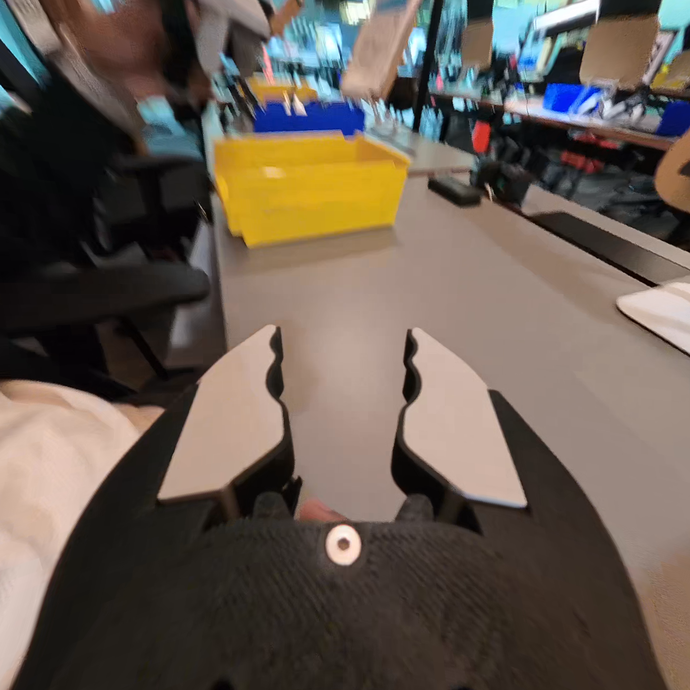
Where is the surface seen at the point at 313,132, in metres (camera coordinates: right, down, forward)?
(-0.082, -0.552, 0.751)

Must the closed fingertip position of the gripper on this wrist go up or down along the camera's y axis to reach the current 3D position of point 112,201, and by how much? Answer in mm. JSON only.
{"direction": "up", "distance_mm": 486}

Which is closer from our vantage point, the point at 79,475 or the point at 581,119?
the point at 79,475

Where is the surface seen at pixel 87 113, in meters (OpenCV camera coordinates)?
(-0.258, -0.232, 0.290)

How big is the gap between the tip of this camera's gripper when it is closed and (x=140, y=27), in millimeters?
341

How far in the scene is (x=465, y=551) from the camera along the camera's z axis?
0.050 m

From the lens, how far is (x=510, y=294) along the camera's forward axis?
394mm

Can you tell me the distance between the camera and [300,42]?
4461mm

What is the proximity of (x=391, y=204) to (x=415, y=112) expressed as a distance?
4.334ft

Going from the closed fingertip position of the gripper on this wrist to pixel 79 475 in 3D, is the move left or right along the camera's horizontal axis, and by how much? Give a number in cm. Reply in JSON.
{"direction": "left", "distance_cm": 16.8}

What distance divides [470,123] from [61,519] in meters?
3.921

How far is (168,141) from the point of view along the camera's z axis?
1.194 m

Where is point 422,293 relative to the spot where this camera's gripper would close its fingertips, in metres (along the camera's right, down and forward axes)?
(0.104, -0.062, 0.244)

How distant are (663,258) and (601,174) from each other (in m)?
4.372

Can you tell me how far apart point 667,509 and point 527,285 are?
28.6 centimetres

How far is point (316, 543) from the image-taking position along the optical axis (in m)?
0.051

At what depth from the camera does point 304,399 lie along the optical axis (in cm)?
26.8

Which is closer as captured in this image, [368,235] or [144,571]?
[144,571]

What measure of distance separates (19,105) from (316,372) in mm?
411

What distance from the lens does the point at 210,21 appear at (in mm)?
229

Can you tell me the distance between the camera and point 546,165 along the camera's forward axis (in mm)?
582

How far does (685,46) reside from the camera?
9.116 feet

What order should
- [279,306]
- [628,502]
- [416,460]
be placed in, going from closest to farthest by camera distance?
1. [416,460]
2. [628,502]
3. [279,306]

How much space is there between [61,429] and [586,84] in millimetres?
2450

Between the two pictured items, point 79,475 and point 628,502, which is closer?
point 79,475

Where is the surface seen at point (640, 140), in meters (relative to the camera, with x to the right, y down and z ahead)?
(1.329, -0.920, 1.303)

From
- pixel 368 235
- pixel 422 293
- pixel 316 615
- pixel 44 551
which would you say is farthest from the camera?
pixel 368 235
